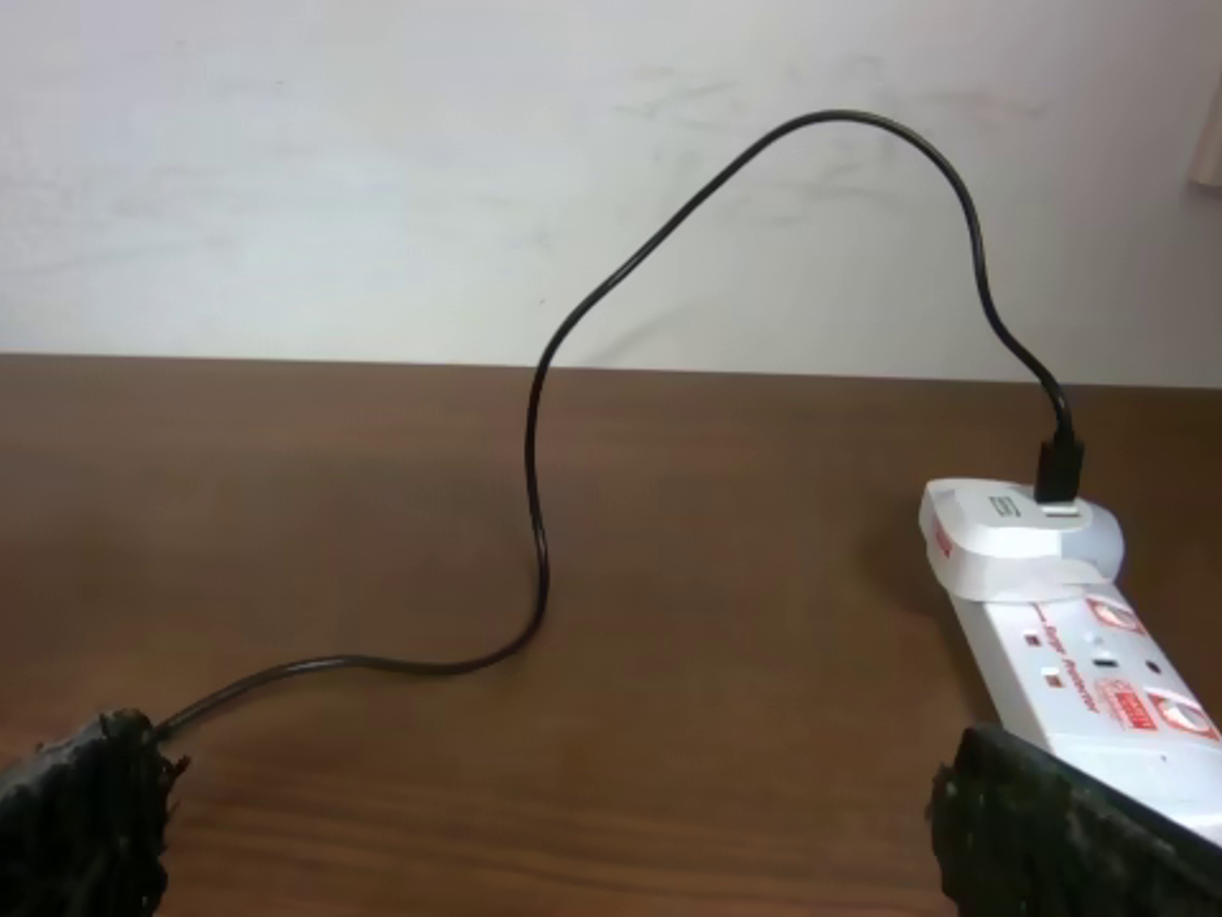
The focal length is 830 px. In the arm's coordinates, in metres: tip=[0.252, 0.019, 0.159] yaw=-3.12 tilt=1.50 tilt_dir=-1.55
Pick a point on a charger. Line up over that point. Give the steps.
Charger: pixel (533, 485)
Going straight down, the gripper lands: below the picture
Offset right in the picture ≈ -0.022 m
Offset up in the picture ≈ 0.347 m
Picture right, in the arm's axes = (cos(yaw), sin(yaw)) = (cos(-3.12), sin(-3.12)) = (-1.000, -0.022)
Picture up, in the arm's axes = (-sin(yaw), cos(yaw)) = (0.022, -1.000)
Move = offset right × picture right + offset up × picture up = -0.022 × (-1.000, -0.022) + 0.347 × (0.022, -1.000) = (0.030, -0.347) m
Target = tip + move = (0.252, 0.019) + (0.030, -0.347) = (0.282, -0.328) m
Distance to move = √(0.030² + (-0.347)²) = 0.348 m
Already lined up (within 0.02 m)? 0.348 ≥ 0.02, so no
